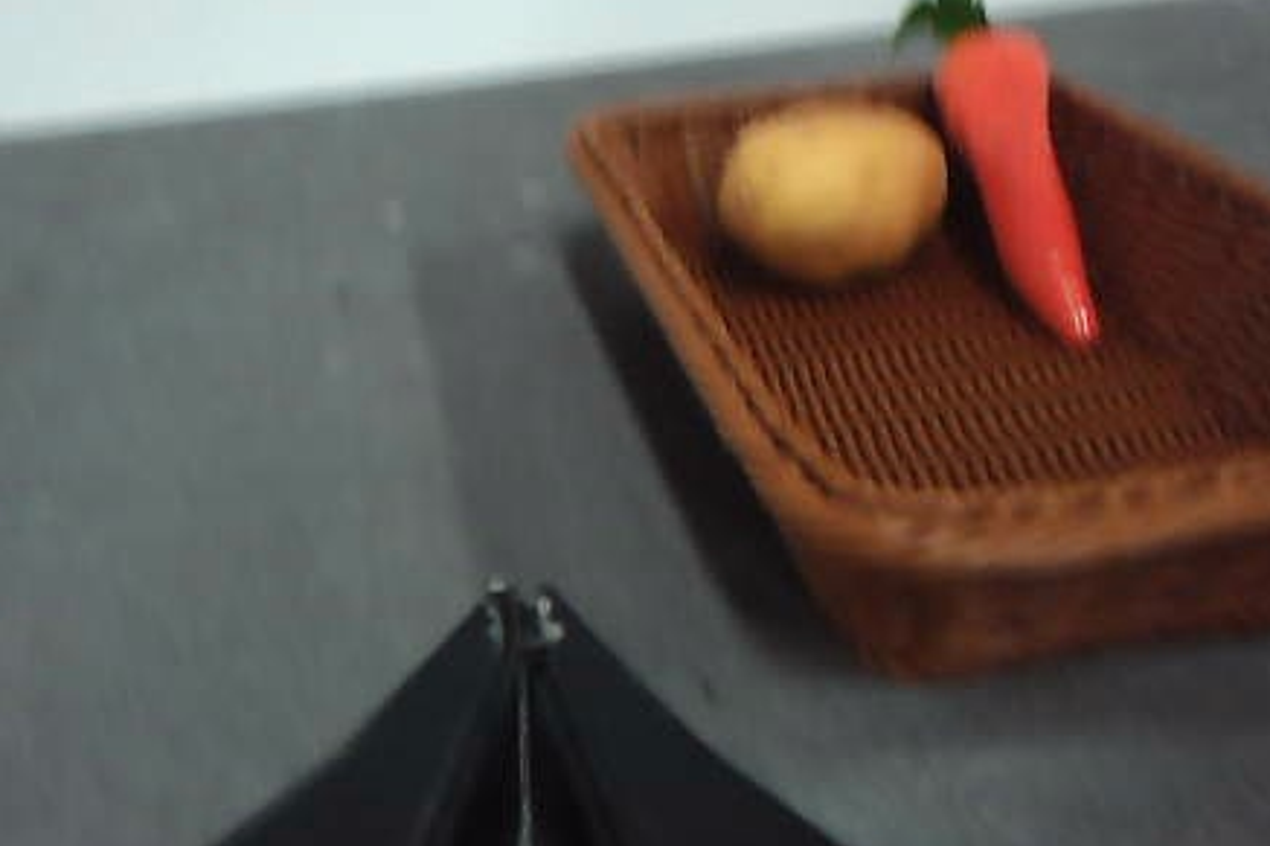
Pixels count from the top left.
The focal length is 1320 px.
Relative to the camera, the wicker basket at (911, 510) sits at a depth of 0.257 metres.
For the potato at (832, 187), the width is 0.077 metres.
